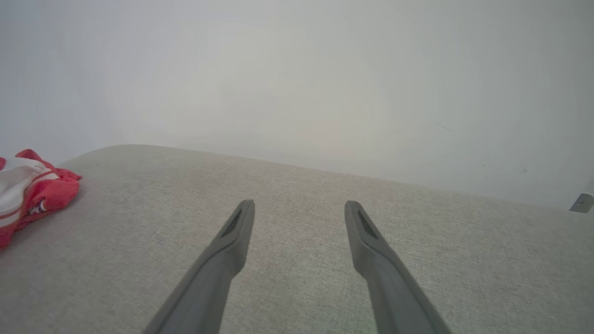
foreground pick, the spot at x=164, y=128 vs the spot at x=432, y=246:
spot at x=432, y=246
the spot at x=99, y=287 distance from the spot at x=468, y=72 (centimetres):
52.4
lens-to-spot at x=99, y=287 distance (centimetres):
17.7
lens-to-spot at x=463, y=164 distance (centimetres):
41.8
the spot at x=154, y=172 or the spot at x=480, y=167 farther away:
spot at x=480, y=167
the spot at x=468, y=72 depth (from camera) (centimetres):
35.3
the spot at x=463, y=164 → the spot at x=164, y=128 length (centimetres):
73.3
